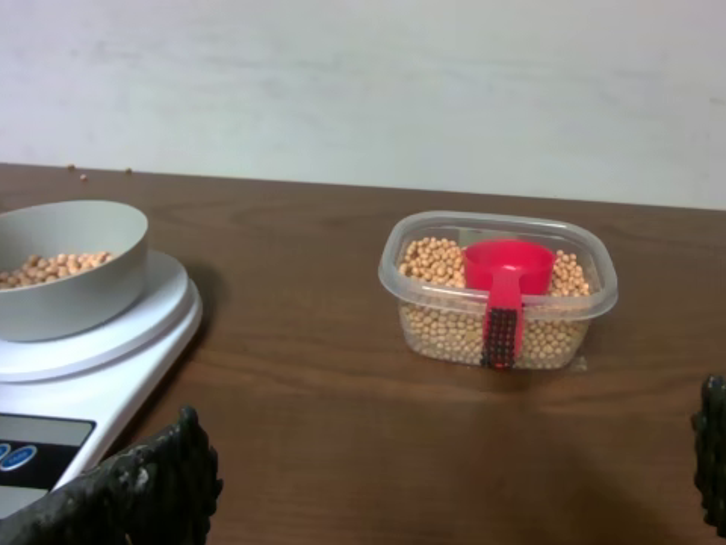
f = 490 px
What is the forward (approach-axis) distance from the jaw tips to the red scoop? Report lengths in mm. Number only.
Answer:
263
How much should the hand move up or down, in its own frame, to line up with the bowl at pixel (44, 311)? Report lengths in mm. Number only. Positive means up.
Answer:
-66
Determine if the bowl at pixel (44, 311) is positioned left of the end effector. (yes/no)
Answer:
Yes.
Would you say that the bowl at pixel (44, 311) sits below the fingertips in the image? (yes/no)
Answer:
No.
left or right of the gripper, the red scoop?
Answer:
right
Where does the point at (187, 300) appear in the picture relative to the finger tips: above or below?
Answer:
Above.
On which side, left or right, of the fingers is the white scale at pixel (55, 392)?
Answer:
left
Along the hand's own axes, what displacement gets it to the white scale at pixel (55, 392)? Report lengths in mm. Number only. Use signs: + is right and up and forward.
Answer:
[-225, -112, 155]
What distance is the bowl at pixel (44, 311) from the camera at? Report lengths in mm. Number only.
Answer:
277
